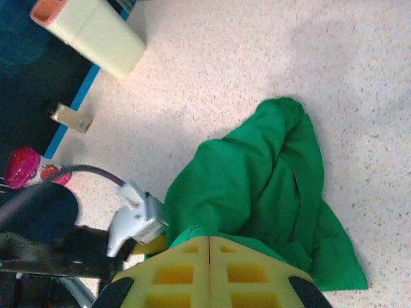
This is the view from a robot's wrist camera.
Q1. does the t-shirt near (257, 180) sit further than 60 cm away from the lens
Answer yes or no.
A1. no

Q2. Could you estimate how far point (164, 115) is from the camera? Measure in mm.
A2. Around 531 mm.

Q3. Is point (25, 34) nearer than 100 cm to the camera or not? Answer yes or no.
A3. yes

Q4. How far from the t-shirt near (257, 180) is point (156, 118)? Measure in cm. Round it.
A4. It's about 29 cm.

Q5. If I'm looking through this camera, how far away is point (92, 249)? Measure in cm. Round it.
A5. It's about 28 cm away.

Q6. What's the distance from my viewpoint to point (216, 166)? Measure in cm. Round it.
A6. Somewhere near 36 cm.

